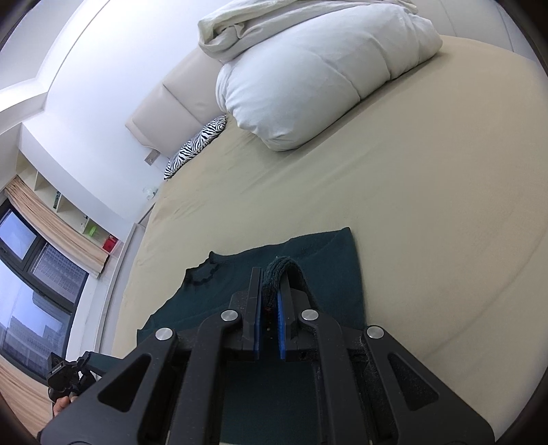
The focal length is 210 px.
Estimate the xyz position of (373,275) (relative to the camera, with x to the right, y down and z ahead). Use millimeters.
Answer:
(112, 57, 208)

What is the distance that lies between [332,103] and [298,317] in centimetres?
38.5

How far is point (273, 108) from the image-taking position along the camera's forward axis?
0.348m

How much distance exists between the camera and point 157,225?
88.4 centimetres

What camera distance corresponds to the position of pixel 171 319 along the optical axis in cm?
37.6

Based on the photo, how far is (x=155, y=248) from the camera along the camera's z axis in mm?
709

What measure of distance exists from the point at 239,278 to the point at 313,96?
0.340 metres

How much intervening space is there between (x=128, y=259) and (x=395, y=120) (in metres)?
1.962

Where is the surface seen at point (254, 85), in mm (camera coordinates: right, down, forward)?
(-30, -262, 341)

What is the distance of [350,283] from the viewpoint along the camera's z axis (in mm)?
216

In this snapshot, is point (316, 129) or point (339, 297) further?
point (316, 129)

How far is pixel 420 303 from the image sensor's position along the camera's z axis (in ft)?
0.514

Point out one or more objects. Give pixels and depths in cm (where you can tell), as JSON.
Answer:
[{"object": "garment", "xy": [308, 253], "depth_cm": 27.8}, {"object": "window", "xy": [27, 287]}]

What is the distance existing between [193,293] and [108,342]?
1.365 meters

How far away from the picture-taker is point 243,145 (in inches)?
29.04

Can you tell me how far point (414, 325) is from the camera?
0.491 feet

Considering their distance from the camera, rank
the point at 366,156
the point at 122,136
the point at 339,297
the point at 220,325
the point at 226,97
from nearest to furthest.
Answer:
the point at 220,325 < the point at 339,297 < the point at 366,156 < the point at 226,97 < the point at 122,136

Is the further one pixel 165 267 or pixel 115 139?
pixel 115 139
